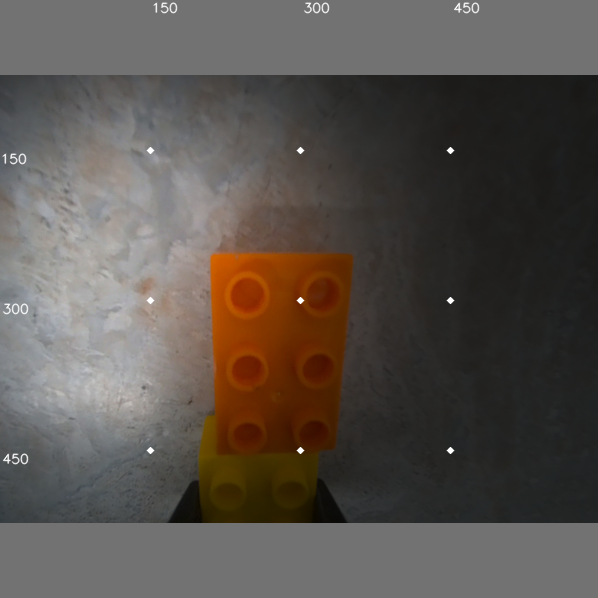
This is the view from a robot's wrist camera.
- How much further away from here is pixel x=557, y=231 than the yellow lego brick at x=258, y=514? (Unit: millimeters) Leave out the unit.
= 27
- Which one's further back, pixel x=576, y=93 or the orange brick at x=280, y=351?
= pixel x=576, y=93
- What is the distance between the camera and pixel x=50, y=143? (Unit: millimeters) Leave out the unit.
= 67
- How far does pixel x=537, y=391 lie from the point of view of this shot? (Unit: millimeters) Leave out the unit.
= 115
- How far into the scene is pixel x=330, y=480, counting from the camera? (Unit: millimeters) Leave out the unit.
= 104
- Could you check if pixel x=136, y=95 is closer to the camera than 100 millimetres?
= yes
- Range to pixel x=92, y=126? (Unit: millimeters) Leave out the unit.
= 69
